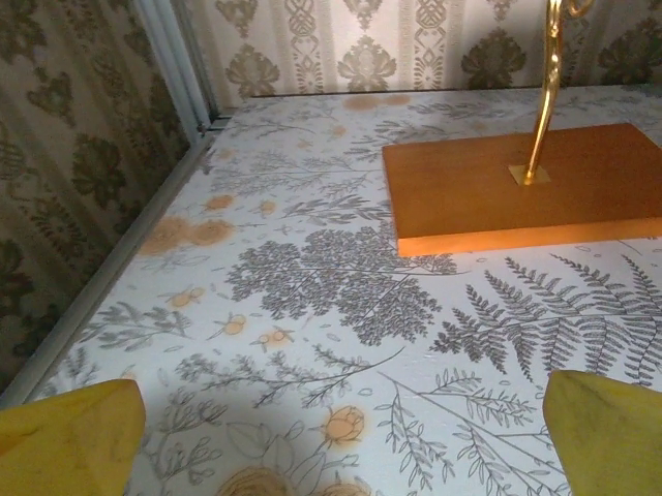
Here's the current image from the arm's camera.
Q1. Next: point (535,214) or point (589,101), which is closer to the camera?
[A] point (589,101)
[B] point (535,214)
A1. B

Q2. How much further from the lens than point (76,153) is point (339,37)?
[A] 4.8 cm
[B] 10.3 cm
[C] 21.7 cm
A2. B

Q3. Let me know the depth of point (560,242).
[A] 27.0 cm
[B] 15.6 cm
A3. A

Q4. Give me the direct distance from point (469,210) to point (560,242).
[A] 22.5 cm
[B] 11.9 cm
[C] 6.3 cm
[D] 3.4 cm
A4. C

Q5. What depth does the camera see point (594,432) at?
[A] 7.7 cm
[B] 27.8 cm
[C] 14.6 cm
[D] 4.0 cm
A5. A

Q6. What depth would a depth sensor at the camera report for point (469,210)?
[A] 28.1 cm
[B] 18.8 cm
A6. A

